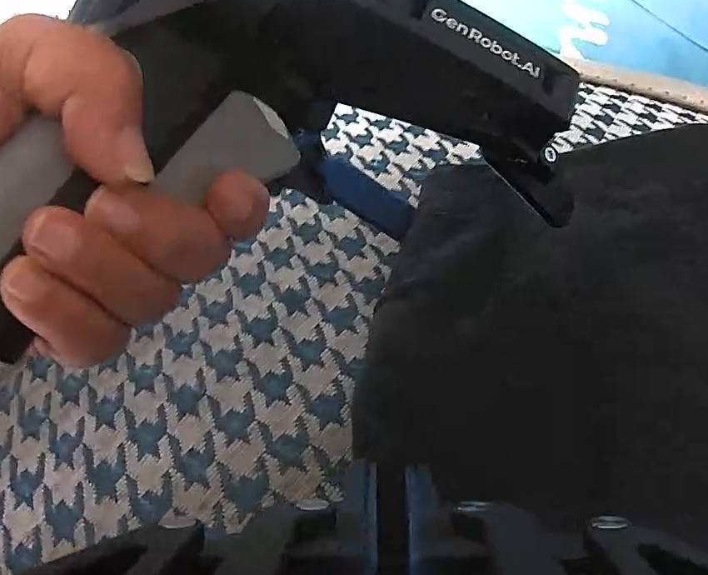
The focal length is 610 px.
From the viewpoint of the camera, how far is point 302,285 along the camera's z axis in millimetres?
270

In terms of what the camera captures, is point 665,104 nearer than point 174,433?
No

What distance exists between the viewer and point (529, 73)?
6.11 inches

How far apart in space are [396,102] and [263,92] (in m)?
0.037

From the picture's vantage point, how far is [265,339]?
24.9 cm

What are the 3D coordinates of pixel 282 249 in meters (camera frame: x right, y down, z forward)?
(-0.033, -0.018, 0.290)

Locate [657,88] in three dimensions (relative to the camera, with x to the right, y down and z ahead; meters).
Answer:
(0.217, -0.148, 0.398)

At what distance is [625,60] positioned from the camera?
1.379ft

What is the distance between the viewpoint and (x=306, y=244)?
292mm

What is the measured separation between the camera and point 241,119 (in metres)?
0.168

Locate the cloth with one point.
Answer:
[628, 352]

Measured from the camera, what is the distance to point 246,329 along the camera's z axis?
0.835 ft

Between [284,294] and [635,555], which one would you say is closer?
[635,555]

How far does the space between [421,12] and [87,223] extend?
96 millimetres

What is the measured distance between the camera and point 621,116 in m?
0.366

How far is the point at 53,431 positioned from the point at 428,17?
20.0 cm

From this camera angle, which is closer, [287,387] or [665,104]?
[287,387]

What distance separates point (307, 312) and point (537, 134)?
0.415 feet
